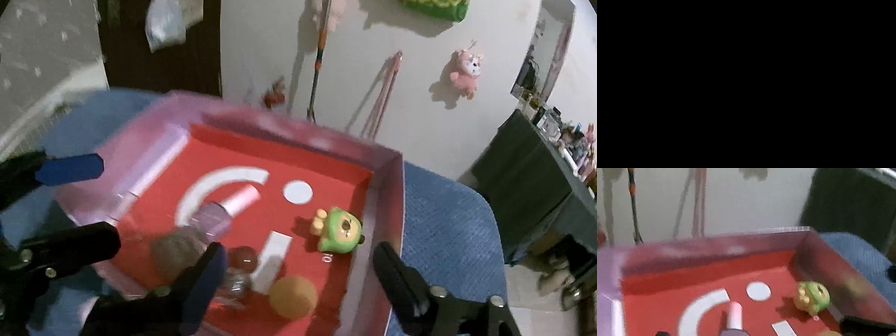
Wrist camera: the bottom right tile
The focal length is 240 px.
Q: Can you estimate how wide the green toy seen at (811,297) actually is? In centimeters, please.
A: About 4.5cm.
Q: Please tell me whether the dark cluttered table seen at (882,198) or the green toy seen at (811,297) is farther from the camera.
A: The dark cluttered table.
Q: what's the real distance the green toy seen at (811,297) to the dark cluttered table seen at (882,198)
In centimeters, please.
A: About 105.0cm.
